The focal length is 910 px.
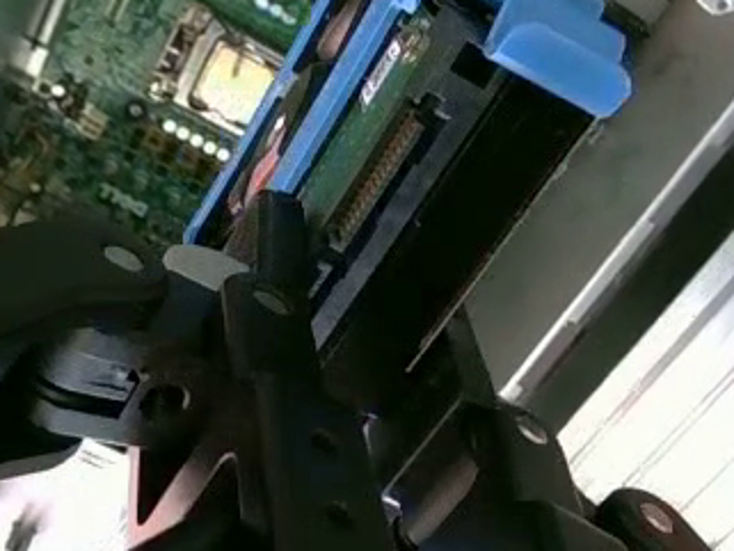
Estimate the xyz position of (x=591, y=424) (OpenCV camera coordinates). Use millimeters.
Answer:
(135, 91, 559)

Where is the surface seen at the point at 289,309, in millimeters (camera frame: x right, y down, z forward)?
(-10, 4, 113)

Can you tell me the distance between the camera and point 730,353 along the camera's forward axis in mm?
542

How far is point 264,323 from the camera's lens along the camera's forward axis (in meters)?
0.107

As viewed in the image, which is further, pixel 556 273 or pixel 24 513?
pixel 24 513

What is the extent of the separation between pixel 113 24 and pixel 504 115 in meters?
0.346

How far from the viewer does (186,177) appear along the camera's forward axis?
462 mm

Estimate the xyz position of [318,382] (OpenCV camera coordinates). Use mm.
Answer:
(-5, 12, 100)

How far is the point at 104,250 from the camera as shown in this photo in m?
0.108

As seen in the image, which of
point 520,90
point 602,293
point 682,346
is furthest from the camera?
point 682,346

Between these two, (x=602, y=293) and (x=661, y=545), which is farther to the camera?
(x=602, y=293)

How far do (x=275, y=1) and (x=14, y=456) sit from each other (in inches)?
14.17

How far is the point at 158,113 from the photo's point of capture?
447 mm

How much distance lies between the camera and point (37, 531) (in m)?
0.572

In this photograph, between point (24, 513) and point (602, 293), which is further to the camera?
point (24, 513)

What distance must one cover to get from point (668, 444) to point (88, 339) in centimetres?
52.4

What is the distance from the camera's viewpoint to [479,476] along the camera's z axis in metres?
0.118

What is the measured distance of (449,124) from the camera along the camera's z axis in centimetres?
12.6

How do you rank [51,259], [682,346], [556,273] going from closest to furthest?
1. [51,259]
2. [556,273]
3. [682,346]

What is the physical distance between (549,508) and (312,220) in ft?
0.203

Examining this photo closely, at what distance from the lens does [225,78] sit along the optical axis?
1.430 ft

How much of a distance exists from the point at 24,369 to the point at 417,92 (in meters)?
0.065
